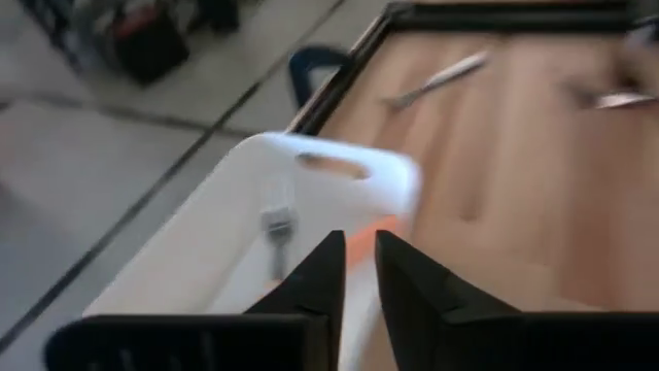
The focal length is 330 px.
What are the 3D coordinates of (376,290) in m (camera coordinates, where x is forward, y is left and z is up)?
(0.240, -0.032, -0.073)

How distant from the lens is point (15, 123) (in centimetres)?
265.3

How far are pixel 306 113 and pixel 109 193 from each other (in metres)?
1.843

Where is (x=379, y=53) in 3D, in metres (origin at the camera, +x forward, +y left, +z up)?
(0.492, -0.070, 0.201)

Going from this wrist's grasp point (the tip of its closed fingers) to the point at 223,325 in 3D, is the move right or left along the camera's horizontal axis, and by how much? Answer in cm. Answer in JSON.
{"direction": "left", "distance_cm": 2.1}

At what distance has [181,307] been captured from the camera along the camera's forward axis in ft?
0.765

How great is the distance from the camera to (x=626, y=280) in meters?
0.217

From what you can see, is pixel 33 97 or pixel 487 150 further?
pixel 33 97

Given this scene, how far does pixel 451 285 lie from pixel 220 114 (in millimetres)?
2240

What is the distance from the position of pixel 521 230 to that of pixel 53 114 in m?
3.417

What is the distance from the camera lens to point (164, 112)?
2292 mm

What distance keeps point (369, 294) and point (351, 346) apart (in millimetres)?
38

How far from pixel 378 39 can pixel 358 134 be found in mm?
215

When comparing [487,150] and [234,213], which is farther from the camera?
[487,150]

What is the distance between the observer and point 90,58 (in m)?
3.203

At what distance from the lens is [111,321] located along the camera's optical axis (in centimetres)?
3.4

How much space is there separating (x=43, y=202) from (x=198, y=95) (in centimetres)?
112.5

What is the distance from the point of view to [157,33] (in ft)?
8.501

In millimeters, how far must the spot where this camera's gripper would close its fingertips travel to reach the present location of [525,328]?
73

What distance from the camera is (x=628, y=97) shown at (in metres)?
0.330

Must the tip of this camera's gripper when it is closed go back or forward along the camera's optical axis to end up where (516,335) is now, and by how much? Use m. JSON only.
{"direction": "back", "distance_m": 0.070}

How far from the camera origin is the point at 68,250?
1561mm

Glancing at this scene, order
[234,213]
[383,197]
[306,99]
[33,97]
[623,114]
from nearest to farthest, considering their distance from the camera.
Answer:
[383,197], [234,213], [623,114], [306,99], [33,97]

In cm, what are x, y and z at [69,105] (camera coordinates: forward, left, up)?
(270.3, 214.6, 68.1)

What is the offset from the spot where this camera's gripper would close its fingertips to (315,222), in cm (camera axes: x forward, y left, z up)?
(18.2, 2.4, -1.0)

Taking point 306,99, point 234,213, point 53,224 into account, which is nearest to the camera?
point 234,213
